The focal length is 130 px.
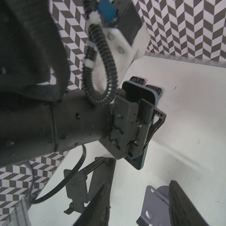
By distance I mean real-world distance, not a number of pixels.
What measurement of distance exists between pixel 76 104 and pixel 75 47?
15.51 inches

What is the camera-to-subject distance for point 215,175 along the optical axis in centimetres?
22.6

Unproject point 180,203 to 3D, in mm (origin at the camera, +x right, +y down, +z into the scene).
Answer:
(38, 48, 64)

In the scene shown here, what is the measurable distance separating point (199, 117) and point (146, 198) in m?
0.228

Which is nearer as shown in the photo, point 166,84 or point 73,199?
point 73,199

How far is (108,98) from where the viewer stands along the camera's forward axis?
113 millimetres

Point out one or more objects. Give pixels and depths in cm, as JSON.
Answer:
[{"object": "grey stand", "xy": [154, 205], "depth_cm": 19.5}]

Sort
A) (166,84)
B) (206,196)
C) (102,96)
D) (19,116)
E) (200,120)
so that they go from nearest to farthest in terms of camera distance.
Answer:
(19,116) < (102,96) < (206,196) < (200,120) < (166,84)

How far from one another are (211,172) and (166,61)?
1.184ft

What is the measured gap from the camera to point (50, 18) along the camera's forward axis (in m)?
0.062

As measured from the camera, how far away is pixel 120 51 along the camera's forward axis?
0.429 feet

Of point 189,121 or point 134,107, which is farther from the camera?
point 189,121

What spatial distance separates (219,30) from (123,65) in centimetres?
32.8

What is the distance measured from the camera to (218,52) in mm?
316

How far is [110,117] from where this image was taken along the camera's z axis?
0.142m

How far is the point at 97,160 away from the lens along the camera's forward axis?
0.359 m

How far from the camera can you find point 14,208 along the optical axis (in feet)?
1.711

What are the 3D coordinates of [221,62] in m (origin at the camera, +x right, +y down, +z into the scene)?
(0.317, -0.141, 0.327)
